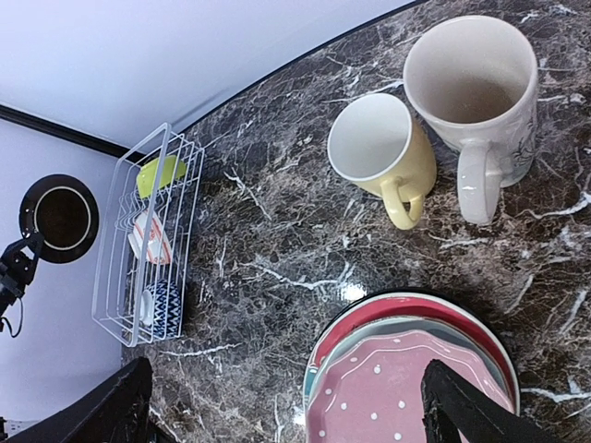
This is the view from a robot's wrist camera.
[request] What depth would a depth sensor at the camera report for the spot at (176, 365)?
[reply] About 55 cm.
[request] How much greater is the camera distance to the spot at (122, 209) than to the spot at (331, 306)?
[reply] About 54 cm.
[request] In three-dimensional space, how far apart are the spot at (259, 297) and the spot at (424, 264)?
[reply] About 23 cm.
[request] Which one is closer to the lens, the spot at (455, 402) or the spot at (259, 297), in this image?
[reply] The spot at (455, 402).
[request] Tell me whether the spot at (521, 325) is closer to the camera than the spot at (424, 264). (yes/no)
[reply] Yes.
